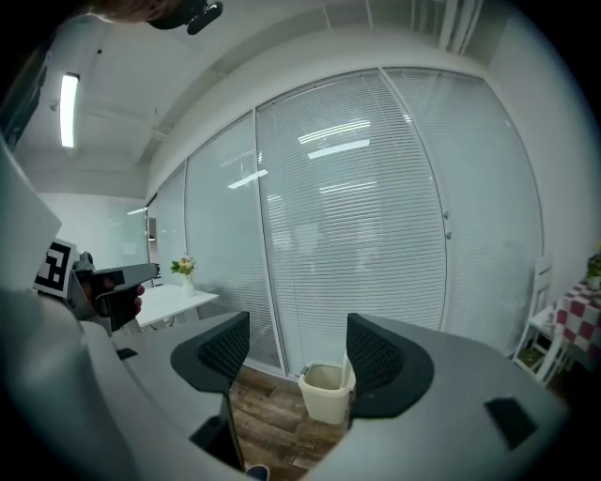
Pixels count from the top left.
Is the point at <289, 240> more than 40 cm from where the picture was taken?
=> Yep.
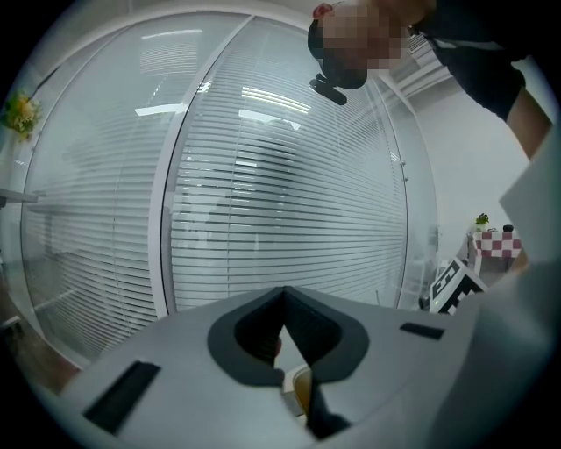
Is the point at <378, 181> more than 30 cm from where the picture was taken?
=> Yep.
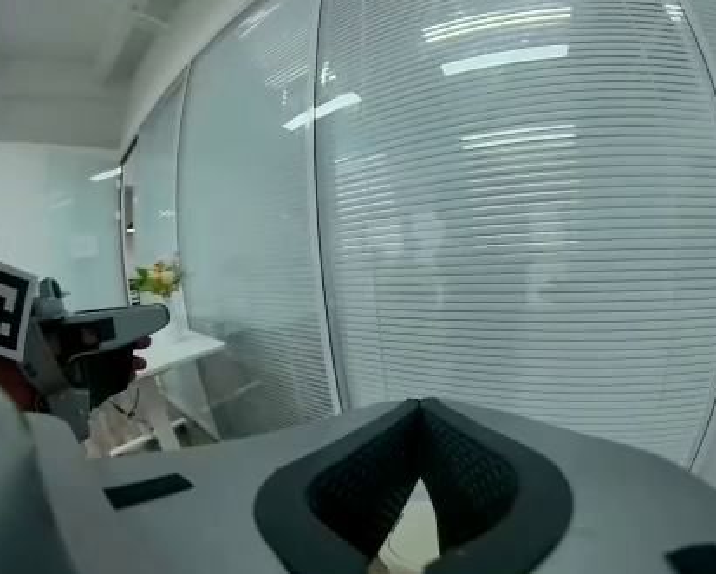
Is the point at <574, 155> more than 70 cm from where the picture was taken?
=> Nope.
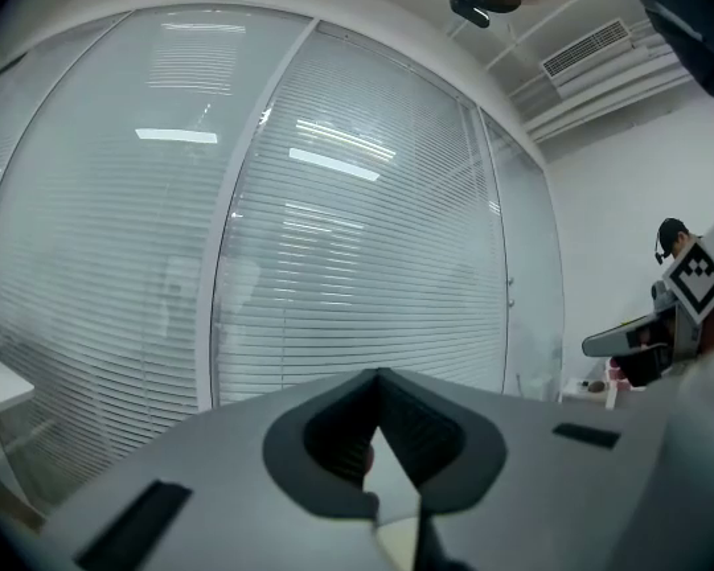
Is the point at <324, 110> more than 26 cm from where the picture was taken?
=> Yep.
